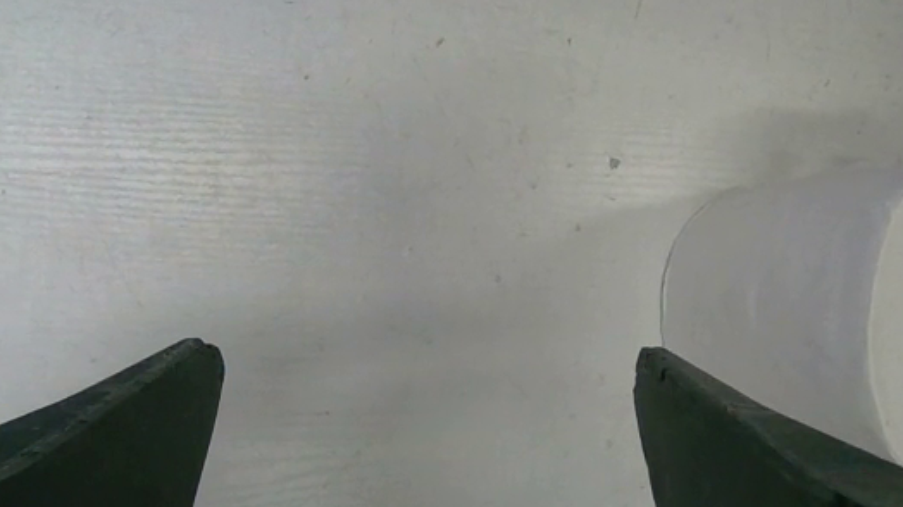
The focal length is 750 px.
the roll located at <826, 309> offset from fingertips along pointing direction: 5.8 centimetres.
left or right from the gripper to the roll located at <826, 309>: Right.
